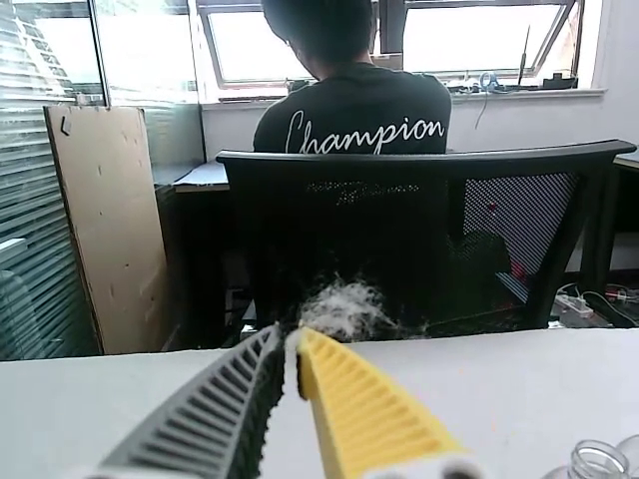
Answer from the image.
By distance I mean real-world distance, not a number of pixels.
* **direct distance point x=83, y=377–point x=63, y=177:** 0.61 m
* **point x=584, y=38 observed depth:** 2.10 m
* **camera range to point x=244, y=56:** 2.14 m
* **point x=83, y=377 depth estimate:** 0.42 m
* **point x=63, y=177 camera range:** 0.89 m
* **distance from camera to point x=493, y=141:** 2.08 m
